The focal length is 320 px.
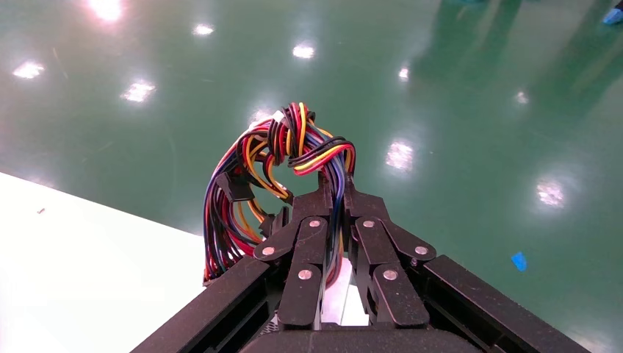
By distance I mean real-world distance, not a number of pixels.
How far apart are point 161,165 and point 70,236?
960 millimetres

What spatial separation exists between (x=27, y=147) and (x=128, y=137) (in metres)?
0.39

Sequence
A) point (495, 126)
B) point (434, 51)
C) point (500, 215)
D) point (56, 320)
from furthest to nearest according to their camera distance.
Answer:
point (434, 51), point (495, 126), point (500, 215), point (56, 320)

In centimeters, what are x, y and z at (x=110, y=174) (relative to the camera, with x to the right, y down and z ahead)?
(-81.1, -2.0, 126.8)

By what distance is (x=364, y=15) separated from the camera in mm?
2119

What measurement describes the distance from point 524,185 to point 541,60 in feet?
3.39

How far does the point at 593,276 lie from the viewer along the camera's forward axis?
1.12 meters

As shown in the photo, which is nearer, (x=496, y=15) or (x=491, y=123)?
(x=491, y=123)

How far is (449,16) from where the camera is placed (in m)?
2.17

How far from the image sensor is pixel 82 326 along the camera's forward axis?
14.03 inches

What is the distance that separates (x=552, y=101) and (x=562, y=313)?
1.18 metres

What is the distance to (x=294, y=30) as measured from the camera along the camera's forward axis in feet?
6.47

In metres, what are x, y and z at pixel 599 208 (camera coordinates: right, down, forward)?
(1.173, 0.118, 1.302)

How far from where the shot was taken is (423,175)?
4.446 ft

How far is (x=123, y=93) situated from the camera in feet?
5.05

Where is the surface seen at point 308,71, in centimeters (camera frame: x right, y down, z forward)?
(-2.8, -58.4, 173.1)

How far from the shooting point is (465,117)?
158.7 centimetres

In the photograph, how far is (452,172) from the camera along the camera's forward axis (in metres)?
1.38

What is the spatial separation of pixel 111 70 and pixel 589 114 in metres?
2.49

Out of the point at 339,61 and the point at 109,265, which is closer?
the point at 109,265

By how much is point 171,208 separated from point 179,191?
78 millimetres

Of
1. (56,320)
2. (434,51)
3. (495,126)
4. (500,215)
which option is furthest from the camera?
(434,51)

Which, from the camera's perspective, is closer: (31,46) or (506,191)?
(506,191)
